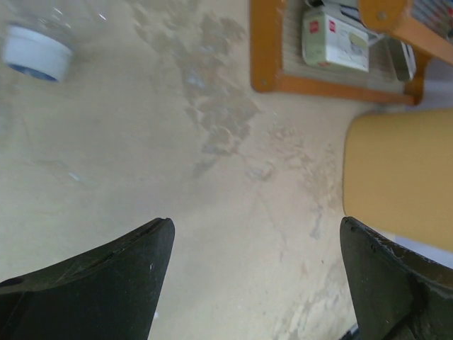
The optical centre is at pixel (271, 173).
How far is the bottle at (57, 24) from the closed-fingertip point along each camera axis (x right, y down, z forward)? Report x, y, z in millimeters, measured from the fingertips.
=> (-145, -130, 67)
